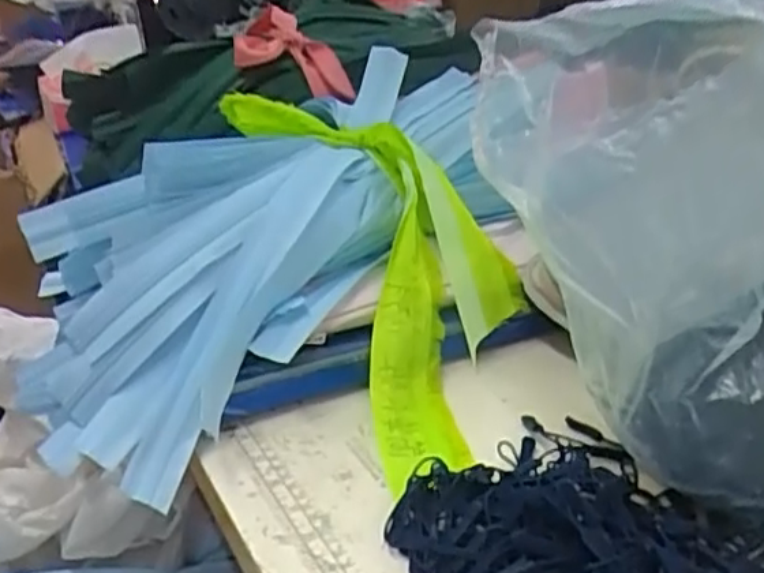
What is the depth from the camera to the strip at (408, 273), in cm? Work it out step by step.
Edges: (223, 96), (401, 497)
True size across the line of sight ≈ 32.1 cm
Size in the image = √((401 - 223)² + (497 - 96)²) = 439 px
Focal length ≈ 800 px
Distance = focal length × true size / size in the image = 800 × 32.1 / 439 = 58.5 cm
